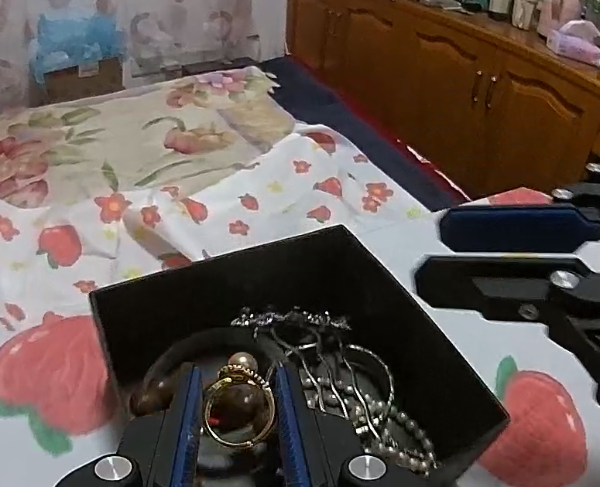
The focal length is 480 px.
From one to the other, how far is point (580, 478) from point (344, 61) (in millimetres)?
1911

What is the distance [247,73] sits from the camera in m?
1.334

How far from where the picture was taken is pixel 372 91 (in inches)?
70.74

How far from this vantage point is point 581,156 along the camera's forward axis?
1132mm

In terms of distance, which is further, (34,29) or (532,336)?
(34,29)

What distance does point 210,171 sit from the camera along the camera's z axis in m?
0.907

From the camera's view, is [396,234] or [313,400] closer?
[313,400]

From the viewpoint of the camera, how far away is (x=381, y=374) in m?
0.224

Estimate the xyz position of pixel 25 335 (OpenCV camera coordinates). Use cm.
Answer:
(-15.0, 5.1, 22.8)

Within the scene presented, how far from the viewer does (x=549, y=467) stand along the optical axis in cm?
20.1

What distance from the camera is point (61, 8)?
1550mm

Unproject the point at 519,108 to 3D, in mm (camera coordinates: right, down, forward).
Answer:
(653, -395, 1260)

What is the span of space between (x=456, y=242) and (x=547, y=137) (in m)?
1.260

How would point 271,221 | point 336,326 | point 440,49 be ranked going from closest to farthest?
point 336,326
point 271,221
point 440,49

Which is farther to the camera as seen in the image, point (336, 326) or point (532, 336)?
point (532, 336)

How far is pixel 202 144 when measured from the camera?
39.51 inches

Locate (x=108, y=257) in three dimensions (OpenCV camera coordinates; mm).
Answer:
(-279, 20, 655)

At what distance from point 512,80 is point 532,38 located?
230mm

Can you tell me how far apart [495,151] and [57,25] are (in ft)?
5.458

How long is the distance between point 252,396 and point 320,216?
0.558 m

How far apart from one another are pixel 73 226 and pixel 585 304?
72.0 centimetres

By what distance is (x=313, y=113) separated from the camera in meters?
1.138

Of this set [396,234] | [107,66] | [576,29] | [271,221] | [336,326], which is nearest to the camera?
[336,326]
